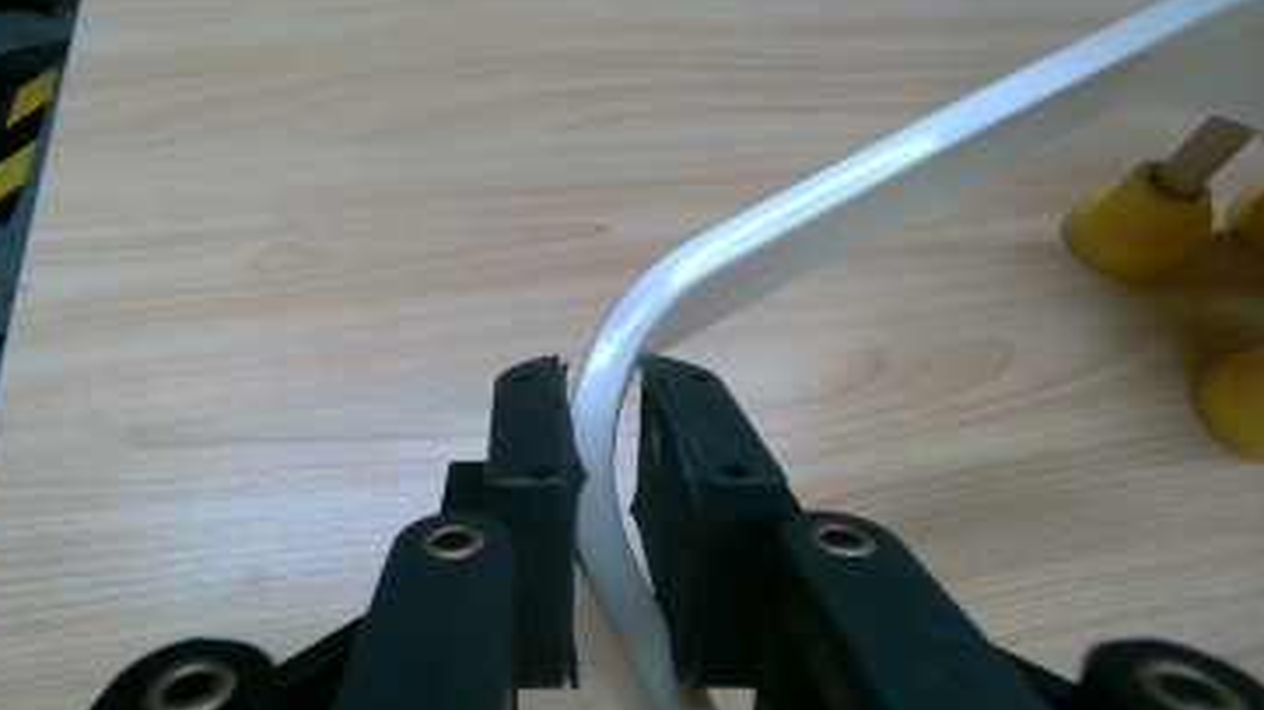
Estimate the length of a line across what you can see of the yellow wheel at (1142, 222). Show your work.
Actual span ≈ 3.4 cm
Opposite edges: (1107, 187), (1181, 261)
Apparent span = √((1181 − 1107)² + (261 − 187)²) = 105 px
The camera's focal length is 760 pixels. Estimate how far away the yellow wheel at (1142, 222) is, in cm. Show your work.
Distance from the camera = focal length × actual span ÷ apparent span = 760 × 3.4 ÷ 105 = 24.6 cm
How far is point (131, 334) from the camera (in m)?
0.21
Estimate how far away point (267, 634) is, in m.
0.18
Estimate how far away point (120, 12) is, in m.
0.29
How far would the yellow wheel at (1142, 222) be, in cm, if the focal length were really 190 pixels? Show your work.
Distance from the camera = focal length × actual span ÷ apparent span = 190 × 3.4 ÷ 105 = 6.2 cm
